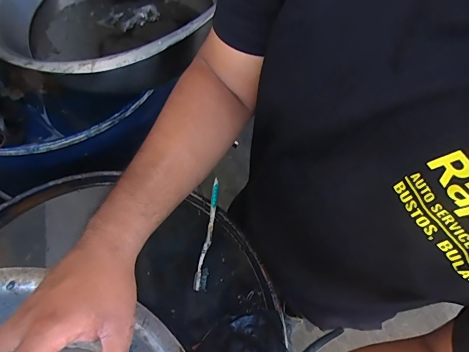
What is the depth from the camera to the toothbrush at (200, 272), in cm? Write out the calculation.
Edges: (214, 179), (199, 290)
True span across the line of sight ~ 18.1 cm
Span in pixels = sqrt((214 - 199)**2 + (290 - 179)**2) = 112 px
Focal length ~ 330 px
Depth = focal length * true span / span in pixels = 330 * 18.1 / 112 = 53.3 cm
